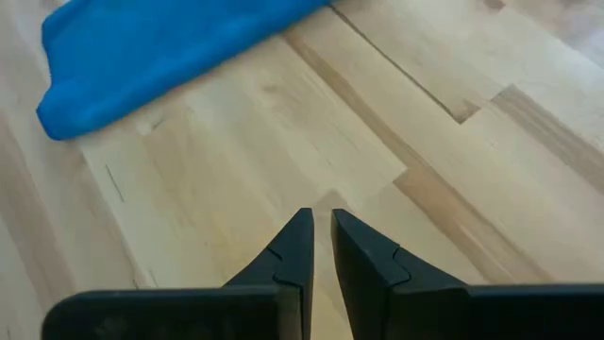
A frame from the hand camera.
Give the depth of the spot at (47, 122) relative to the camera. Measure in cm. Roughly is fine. 25
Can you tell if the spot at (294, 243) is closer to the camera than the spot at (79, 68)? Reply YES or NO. YES
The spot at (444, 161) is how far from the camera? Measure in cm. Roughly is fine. 19
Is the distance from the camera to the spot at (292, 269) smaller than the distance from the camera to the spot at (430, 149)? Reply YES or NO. YES
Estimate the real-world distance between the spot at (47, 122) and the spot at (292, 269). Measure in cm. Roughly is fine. 28
